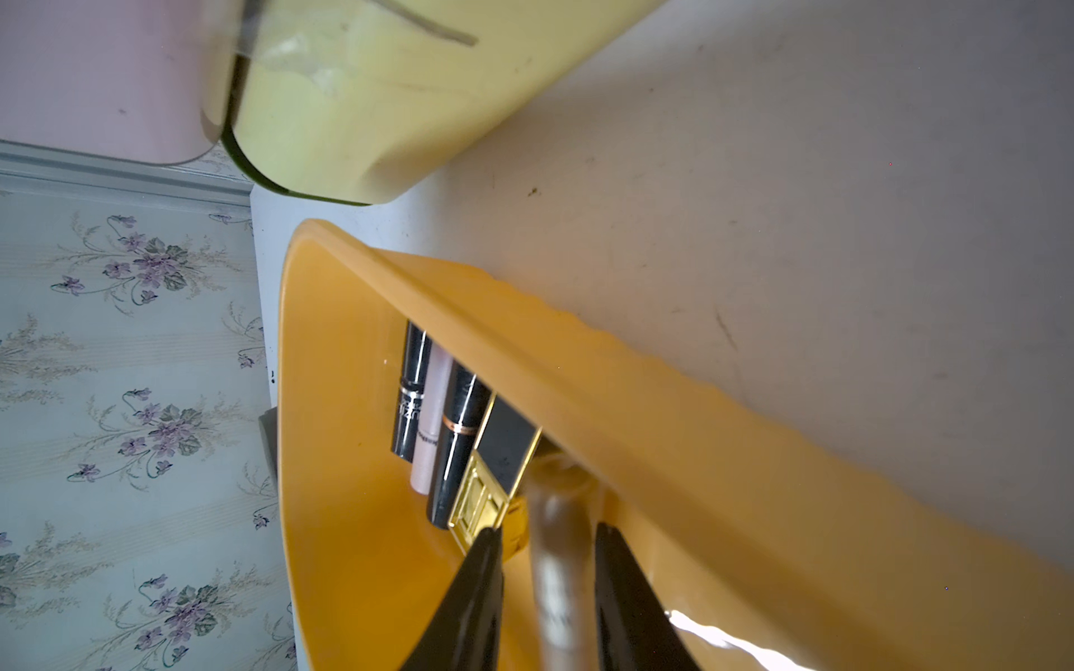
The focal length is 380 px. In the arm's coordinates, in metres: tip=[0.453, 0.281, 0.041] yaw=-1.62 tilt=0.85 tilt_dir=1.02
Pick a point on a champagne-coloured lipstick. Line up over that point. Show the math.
Champagne-coloured lipstick: at (557, 581)
Spot straight below the gripper: (574, 526)
Gap right in the image ≈ -0.005 m
Gap up in the image ≈ -0.016 m
Image right, in the arm's axes = (cos(yaw), sin(yaw)) = (cos(-1.62), sin(-1.62)) = (-0.049, -0.999)
Image up, in the arm's axes = (-sin(yaw), cos(yaw)) = (0.999, -0.049)
Move = gap right × image right + gap up × image up = -0.005 × (-0.049, -0.999) + (-0.016) × (0.999, -0.049) = (-0.016, 0.006) m
Goal = tip + move = (0.453, 0.281) + (-0.016, 0.006) = (0.437, 0.287) m
Distance to move = √((-0.016)² + 0.006²) = 0.017 m
Lined up before the move (within 0.02 m)? 0.017 < 0.02, so yes
